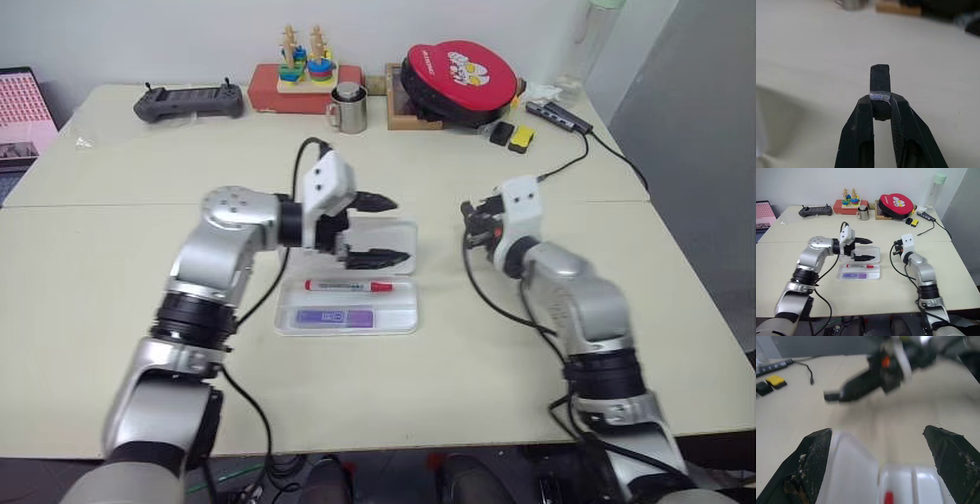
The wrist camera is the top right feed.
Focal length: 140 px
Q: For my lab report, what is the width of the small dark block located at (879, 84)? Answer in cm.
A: 1.4
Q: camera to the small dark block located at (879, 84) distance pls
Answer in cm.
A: 9.8
